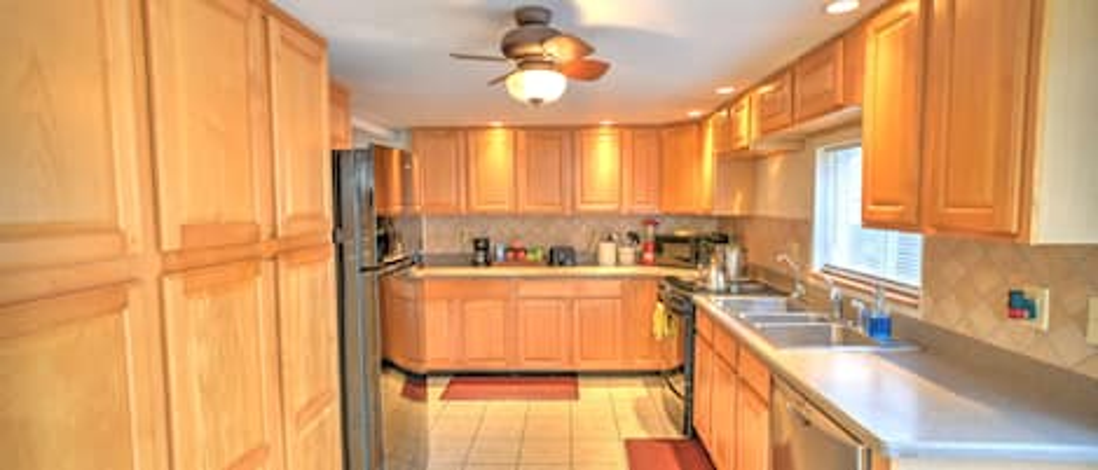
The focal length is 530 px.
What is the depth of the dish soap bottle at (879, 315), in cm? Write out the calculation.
Endpoints: (879, 285), (878, 339)
True size ≈ 22.6 cm
Size in pixels = sqrt((879 - 878)^2 + (339 - 285)^2) = 54 px
Depth = focal length * true size / size in pixels = 530 * 22.6 / 54 = 221.8 cm
